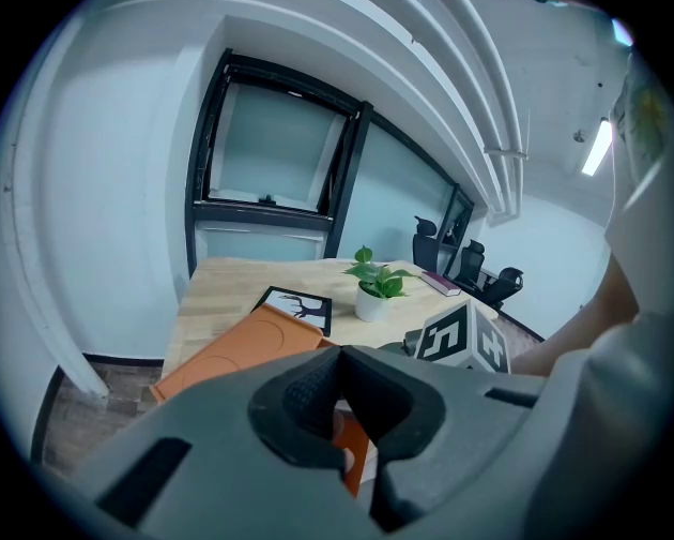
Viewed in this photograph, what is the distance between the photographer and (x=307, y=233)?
1.122 metres

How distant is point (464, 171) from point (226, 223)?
2.261 metres

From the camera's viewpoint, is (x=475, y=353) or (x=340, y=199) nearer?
(x=475, y=353)

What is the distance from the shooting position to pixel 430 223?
1413 mm

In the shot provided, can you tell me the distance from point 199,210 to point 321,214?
0.815 metres

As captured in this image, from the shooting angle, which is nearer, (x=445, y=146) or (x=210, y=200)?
(x=210, y=200)

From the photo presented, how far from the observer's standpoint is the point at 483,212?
2158 mm

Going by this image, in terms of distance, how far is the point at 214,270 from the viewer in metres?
0.511

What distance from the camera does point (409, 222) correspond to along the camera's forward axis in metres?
1.663

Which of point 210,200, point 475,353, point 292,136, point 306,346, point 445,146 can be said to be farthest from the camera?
point 445,146

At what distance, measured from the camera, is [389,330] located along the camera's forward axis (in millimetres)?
453

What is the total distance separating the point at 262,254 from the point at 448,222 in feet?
7.857

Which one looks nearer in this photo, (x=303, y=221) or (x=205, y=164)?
(x=205, y=164)

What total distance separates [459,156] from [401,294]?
1697 mm

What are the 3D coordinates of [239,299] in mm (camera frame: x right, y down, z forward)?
(-278, 84, 416)

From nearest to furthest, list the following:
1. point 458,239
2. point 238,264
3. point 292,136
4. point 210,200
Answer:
point 238,264, point 210,200, point 292,136, point 458,239

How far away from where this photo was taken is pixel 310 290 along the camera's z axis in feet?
1.816

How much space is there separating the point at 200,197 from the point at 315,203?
78.8cm

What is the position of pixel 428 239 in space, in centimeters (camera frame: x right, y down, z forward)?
(88.3, -29.4, 142.5)

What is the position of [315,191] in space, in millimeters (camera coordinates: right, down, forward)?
(-168, -602, 1157)

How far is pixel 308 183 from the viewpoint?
3.634ft

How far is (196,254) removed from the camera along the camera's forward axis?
31.65 inches

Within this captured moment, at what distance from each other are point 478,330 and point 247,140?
1.268m
